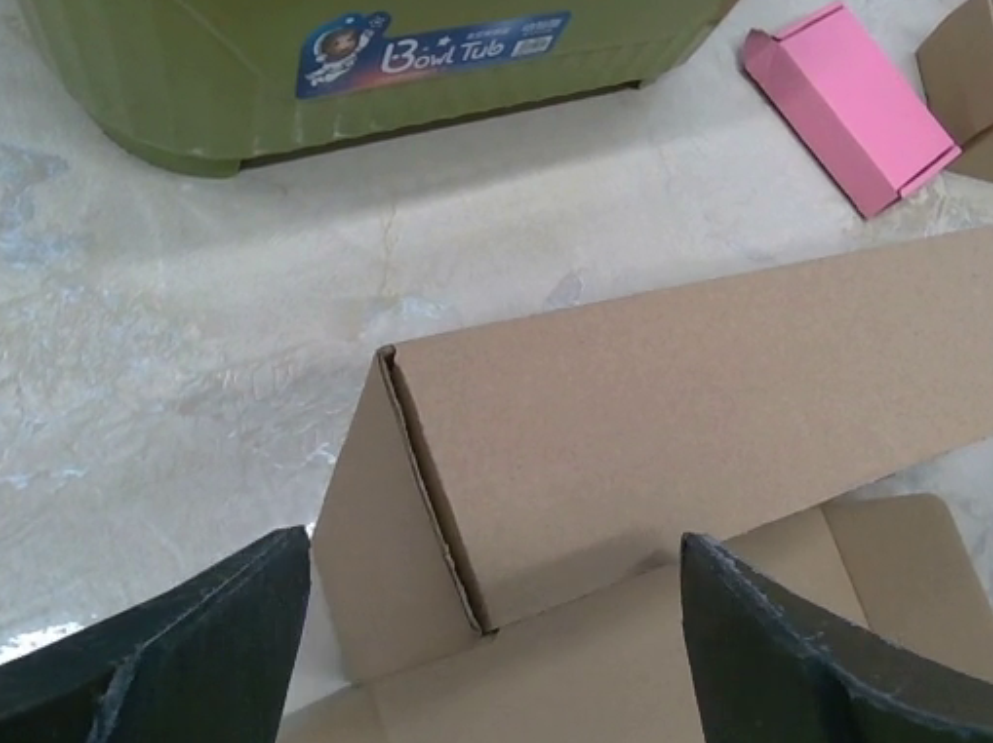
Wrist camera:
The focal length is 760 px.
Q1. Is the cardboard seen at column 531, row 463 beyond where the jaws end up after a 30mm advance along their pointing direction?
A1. No.

